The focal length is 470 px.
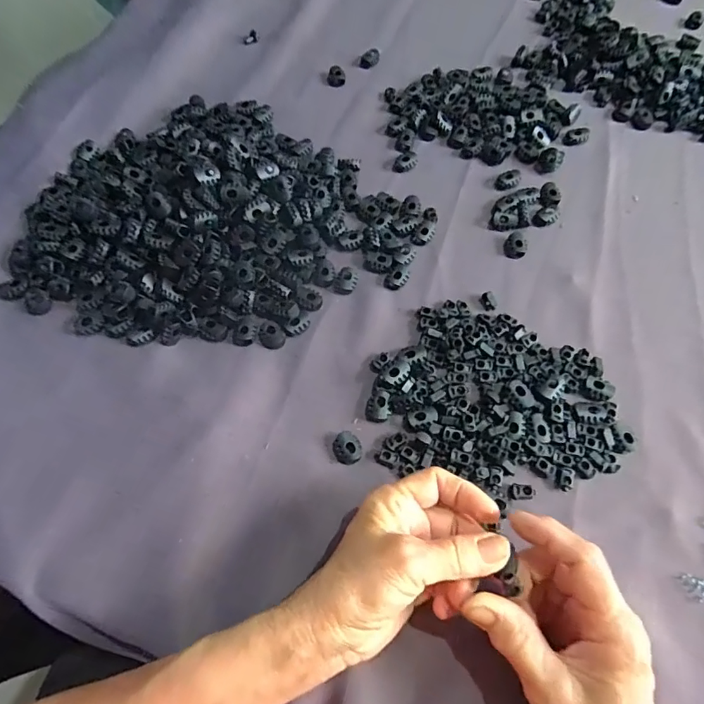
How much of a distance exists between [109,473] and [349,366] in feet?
0.589

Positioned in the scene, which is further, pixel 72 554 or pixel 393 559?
pixel 72 554

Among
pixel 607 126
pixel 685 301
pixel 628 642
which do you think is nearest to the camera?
pixel 628 642

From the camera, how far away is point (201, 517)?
29.9 cm

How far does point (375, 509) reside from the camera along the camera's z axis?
261 millimetres

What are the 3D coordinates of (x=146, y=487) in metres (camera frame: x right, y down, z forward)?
(-0.134, 0.089, 0.309)

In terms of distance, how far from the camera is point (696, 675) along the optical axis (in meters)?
0.274

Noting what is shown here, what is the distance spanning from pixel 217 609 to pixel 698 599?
0.965 feet

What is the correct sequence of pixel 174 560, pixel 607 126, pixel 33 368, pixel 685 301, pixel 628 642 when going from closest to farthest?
pixel 628 642
pixel 174 560
pixel 33 368
pixel 685 301
pixel 607 126

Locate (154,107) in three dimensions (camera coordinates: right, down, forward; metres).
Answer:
(-0.202, -0.250, 0.484)

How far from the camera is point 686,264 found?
16.03 inches

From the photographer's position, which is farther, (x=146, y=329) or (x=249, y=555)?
(x=146, y=329)

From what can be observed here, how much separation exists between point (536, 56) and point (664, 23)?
190mm

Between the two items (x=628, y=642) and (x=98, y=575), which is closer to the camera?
(x=628, y=642)

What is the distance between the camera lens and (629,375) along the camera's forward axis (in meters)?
0.358

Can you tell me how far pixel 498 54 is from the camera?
20.66 inches

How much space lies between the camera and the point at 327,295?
387 millimetres

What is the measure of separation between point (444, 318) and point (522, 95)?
27.2 centimetres

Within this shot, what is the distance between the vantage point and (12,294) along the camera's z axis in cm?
37.4

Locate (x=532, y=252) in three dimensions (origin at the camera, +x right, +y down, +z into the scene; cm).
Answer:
(15.8, -8.7, 41.2)

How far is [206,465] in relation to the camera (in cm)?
31.2

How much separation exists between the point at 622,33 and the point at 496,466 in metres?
0.490

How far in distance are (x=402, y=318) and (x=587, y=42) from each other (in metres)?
0.394
